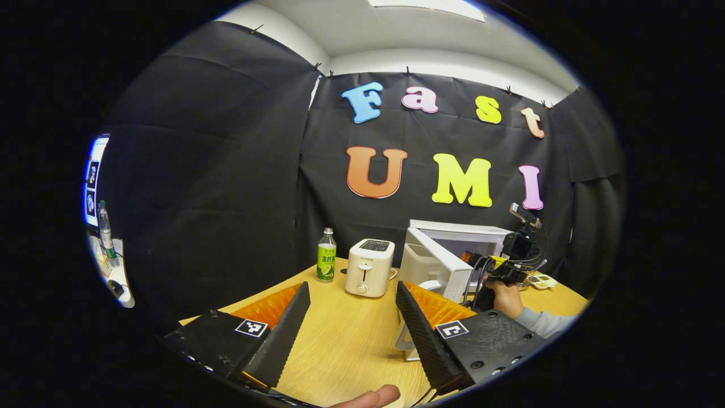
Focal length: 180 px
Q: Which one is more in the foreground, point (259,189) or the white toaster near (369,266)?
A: The white toaster near (369,266)
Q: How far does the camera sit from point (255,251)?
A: 72.4 cm
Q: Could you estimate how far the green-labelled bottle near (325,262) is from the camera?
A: 53.2 cm
